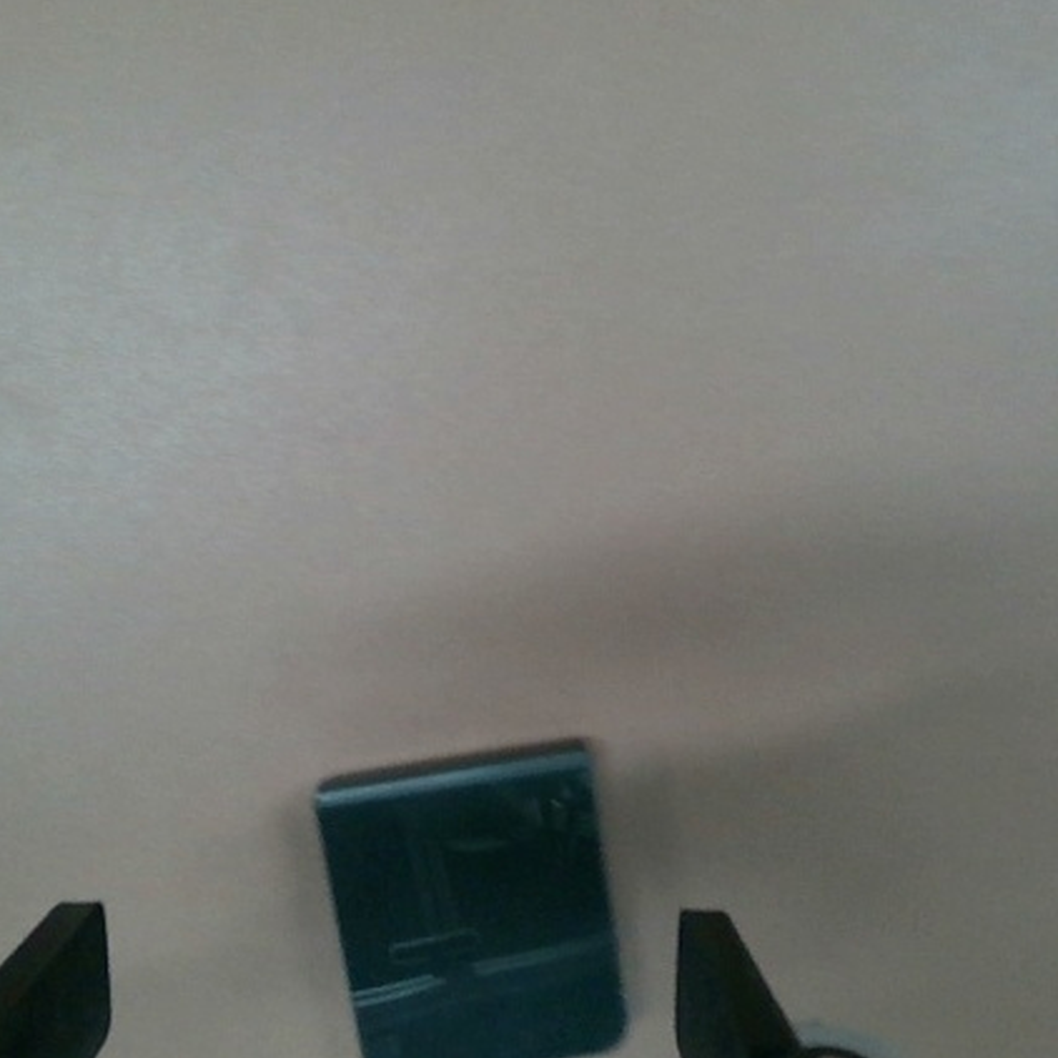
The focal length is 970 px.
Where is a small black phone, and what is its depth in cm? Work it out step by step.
Location: (472, 911)
Edge pixels: (340, 936), (607, 893)
Size in the image = √((607 - 340)² + (936 - 893)²) = 270 px
Physical size ≈ 6.9 cm
Depth = focal length · physical size / size in the image = 970 · 6.9 / 270 = 24.8 cm
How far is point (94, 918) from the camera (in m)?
0.147
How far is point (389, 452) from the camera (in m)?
0.253
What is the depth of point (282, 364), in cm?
25.0
